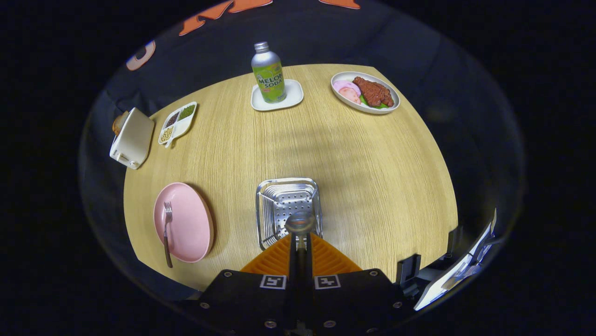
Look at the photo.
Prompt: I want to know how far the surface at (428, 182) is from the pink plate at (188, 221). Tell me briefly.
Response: About 571 mm, straight-line.

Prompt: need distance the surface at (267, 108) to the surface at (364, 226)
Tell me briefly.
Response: Around 379 mm, point to point.

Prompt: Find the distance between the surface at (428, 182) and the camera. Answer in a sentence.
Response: The depth is 274 mm.

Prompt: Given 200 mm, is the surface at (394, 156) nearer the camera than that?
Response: no

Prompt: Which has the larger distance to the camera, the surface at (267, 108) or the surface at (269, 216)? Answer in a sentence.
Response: The surface at (267, 108) sits farther back.

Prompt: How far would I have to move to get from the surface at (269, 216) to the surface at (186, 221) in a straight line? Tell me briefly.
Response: Best guess: 208 mm.

